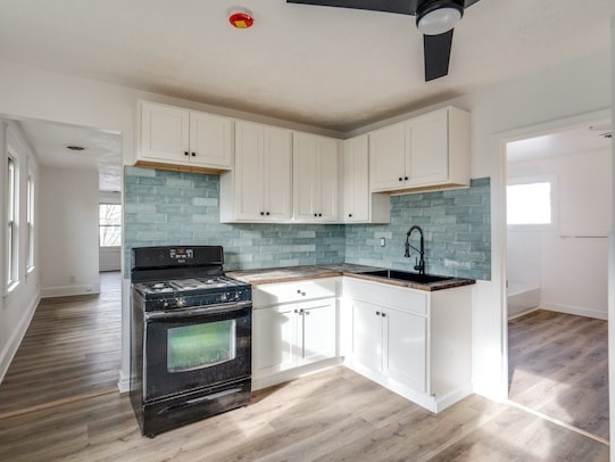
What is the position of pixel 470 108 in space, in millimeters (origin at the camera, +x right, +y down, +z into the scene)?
(1371, -1039, 2975)

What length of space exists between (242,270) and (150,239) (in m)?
0.91

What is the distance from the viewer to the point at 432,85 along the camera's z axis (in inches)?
111

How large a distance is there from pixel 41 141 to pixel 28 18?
3326 mm

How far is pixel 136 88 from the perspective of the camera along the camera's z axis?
8.98 ft

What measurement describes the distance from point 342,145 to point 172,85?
1816mm

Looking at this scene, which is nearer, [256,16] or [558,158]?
[256,16]

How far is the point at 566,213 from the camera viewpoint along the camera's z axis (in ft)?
18.2

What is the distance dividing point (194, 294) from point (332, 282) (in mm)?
1351

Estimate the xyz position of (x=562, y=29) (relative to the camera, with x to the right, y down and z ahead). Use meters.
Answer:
(1.45, -1.15, 2.02)

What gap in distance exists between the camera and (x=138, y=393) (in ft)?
7.66

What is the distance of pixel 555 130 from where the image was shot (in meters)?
2.52

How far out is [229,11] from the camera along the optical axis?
1781mm

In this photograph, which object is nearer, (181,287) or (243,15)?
(243,15)

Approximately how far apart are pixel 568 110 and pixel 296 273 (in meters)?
2.36

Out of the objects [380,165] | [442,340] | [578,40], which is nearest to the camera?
[578,40]

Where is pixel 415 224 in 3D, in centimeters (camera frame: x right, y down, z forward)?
(104, -6, 338)

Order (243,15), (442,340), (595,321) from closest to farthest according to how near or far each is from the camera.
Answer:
(243,15)
(442,340)
(595,321)

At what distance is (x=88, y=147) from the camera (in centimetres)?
474

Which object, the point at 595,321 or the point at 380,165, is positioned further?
the point at 595,321

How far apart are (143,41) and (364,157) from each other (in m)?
2.19

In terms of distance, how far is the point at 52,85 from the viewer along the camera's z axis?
7.95 ft

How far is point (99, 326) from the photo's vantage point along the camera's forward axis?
4.58 meters
